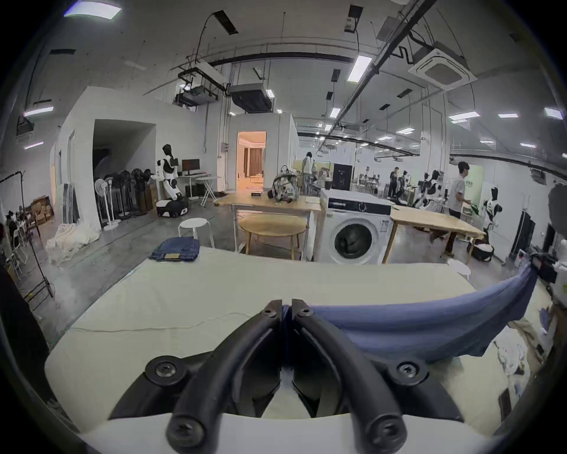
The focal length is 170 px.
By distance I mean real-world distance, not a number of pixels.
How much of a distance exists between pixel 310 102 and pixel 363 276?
892.7 centimetres

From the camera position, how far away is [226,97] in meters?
4.470

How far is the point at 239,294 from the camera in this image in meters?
0.621

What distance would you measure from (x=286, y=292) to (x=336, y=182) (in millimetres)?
7652

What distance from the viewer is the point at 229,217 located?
3566 millimetres

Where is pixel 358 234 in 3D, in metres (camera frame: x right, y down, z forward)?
(0.662, 0.064, 1.398)

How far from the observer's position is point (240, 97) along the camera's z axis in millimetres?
4077

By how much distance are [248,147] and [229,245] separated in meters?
5.432

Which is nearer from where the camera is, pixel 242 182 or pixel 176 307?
pixel 176 307

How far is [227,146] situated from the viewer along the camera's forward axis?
5.790m

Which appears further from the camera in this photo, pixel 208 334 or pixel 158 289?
pixel 158 289

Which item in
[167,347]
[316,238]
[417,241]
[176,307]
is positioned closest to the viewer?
[167,347]

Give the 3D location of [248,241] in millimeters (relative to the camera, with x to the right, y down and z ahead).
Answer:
(-372, 152, 1761)

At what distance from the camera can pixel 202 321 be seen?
466 millimetres

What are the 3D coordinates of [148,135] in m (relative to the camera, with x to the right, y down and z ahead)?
(-3.803, -2.568, 3.230)

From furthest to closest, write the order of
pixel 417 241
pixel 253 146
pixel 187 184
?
pixel 253 146
pixel 187 184
pixel 417 241

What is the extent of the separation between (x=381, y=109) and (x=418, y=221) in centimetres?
875.8

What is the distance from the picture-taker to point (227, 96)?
4382 mm

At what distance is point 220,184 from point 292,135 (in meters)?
3.506

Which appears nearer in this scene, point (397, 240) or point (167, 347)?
point (167, 347)

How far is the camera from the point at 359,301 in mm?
614

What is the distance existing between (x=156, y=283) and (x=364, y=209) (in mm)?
1458

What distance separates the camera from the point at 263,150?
5.863 m
